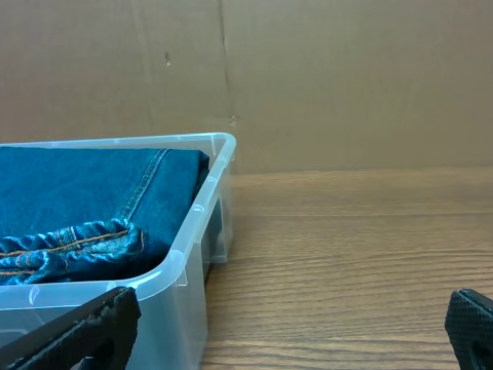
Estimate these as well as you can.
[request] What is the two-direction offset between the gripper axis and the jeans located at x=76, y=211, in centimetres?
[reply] It's 19.1 centimetres left and 7.2 centimetres down in the gripper's frame.
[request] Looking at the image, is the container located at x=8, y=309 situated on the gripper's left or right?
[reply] Hmm, left.
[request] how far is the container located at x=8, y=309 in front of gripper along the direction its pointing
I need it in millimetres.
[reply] I'd say 60 millimetres.
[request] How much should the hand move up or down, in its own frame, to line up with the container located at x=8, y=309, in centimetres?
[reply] Shift 6.4 centimetres down.
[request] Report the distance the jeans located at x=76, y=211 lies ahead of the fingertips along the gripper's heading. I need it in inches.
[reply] Still 7.2 inches.
